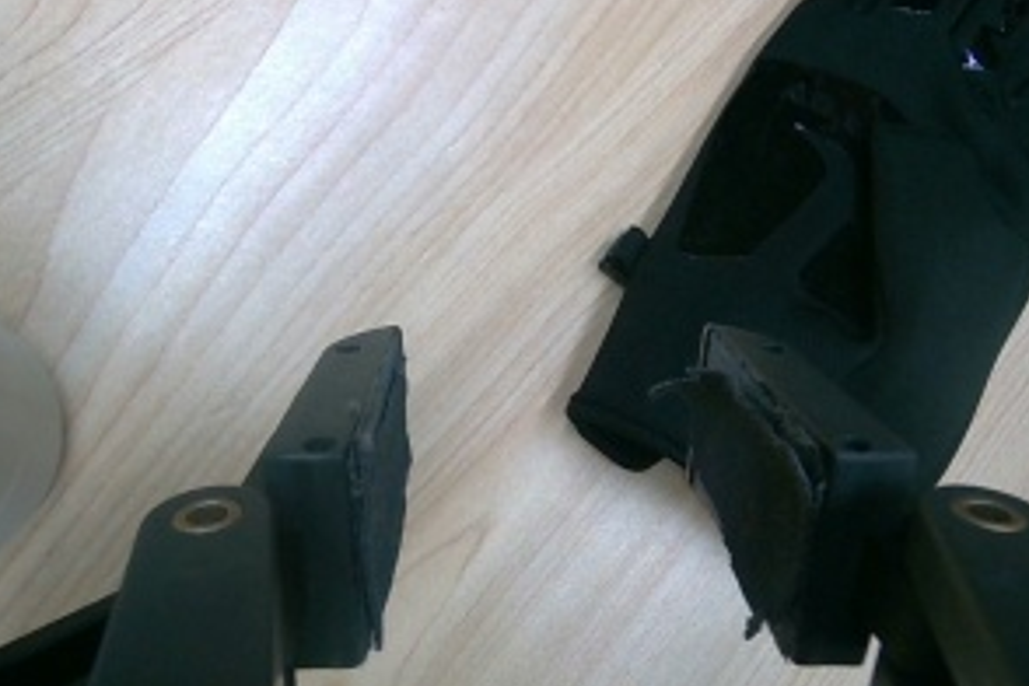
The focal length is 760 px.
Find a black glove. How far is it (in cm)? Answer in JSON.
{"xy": [929, 110], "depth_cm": 20.3}
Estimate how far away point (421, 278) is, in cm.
18.8
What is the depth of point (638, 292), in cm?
18.0
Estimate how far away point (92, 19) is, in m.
0.186
